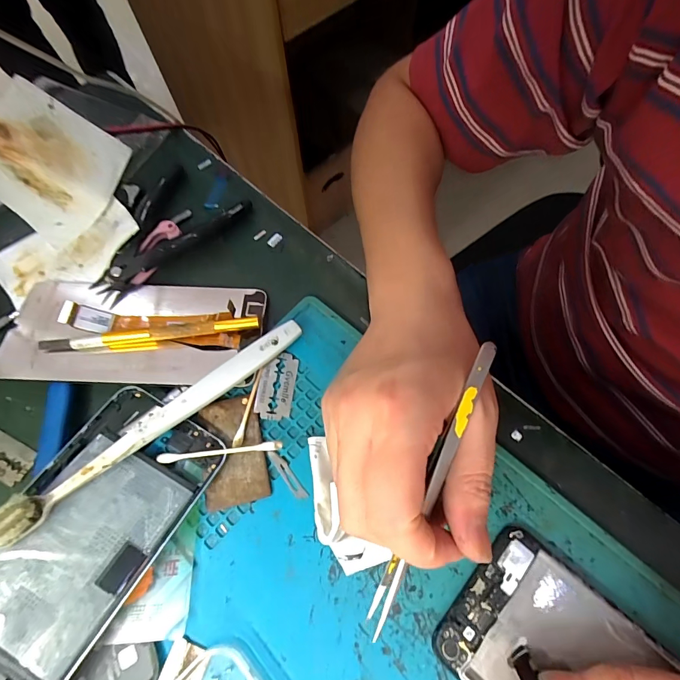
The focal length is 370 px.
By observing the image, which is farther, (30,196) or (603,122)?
(30,196)

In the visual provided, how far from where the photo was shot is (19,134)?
24.6cm

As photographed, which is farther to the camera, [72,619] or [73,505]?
[73,505]

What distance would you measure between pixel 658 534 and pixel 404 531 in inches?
6.36

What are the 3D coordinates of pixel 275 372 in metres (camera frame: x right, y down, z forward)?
(-0.041, 0.020, 0.236)

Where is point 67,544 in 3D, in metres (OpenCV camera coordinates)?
(-0.136, 0.102, 0.186)

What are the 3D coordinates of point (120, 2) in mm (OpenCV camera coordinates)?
(-569, -876, 965)

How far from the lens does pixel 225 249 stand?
276mm

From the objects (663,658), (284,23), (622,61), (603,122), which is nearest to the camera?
(663,658)

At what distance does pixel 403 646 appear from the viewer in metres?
0.18

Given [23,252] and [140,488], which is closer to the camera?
[140,488]

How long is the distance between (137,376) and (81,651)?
132 millimetres

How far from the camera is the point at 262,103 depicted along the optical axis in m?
0.98

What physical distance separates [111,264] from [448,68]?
0.886 ft

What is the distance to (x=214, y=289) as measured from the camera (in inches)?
10.22

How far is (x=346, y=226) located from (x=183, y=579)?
1.16m

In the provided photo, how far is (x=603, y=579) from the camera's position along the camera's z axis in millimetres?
189

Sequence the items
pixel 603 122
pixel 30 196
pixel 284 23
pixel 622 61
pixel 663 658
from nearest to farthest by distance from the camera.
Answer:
pixel 663 658, pixel 622 61, pixel 603 122, pixel 30 196, pixel 284 23

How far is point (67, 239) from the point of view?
11.01 inches

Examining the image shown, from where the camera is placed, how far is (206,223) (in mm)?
285

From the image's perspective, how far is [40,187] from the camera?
26.6 cm

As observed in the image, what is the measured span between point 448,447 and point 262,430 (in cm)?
11.3

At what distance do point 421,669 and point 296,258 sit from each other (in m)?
0.25
